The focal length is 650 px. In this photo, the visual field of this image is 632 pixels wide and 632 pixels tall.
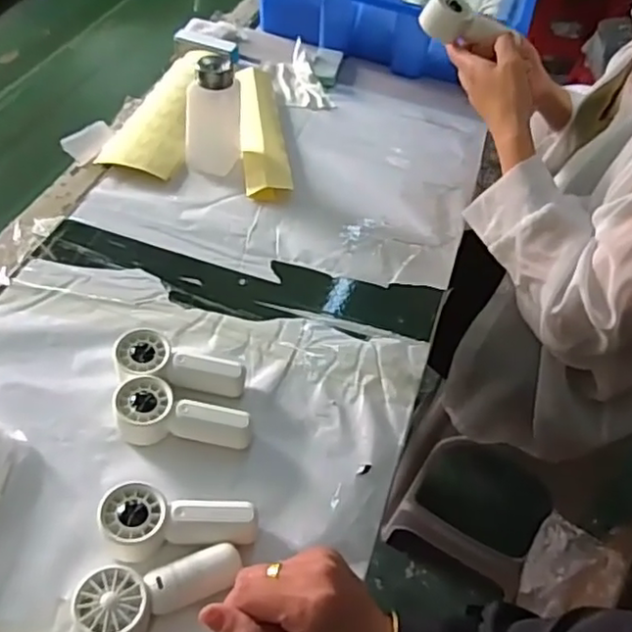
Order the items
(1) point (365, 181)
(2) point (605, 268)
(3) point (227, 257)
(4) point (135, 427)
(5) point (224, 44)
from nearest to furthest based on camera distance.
(4) point (135, 427), (2) point (605, 268), (3) point (227, 257), (1) point (365, 181), (5) point (224, 44)

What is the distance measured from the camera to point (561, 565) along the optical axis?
903mm

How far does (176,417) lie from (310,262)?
24.5cm

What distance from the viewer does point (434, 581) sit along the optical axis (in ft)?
3.990

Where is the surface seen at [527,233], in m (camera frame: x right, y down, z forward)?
(0.207, -0.081, 0.643)

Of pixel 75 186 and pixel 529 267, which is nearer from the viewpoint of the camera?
pixel 529 267

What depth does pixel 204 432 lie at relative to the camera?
511mm

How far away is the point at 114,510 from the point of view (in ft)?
1.471

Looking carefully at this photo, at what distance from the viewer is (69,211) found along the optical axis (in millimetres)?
692

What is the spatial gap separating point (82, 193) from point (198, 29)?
39.3cm

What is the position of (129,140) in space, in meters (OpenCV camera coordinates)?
(-0.218, -0.204, 0.750)

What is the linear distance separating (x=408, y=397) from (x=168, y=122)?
0.451m

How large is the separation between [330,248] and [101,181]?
27.2cm

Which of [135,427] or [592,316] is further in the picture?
[592,316]

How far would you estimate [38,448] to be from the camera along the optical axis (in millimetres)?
499

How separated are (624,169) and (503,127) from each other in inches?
4.72

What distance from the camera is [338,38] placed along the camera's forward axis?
0.963 meters

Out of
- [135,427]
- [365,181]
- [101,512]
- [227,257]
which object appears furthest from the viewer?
[365,181]

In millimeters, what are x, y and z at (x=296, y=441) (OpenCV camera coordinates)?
(-17, 104, 536)

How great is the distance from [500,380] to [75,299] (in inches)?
20.26

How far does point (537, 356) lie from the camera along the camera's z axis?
2.532ft

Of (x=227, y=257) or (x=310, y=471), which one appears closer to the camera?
(x=310, y=471)

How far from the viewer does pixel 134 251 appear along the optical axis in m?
0.660
